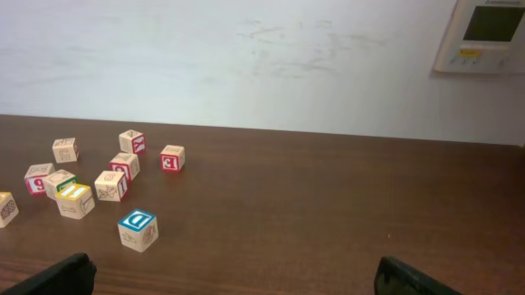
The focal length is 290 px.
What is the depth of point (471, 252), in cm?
33.9
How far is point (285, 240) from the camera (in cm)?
34.5
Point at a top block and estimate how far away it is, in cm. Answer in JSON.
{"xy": [131, 138], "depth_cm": 49.5}
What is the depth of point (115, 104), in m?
0.628
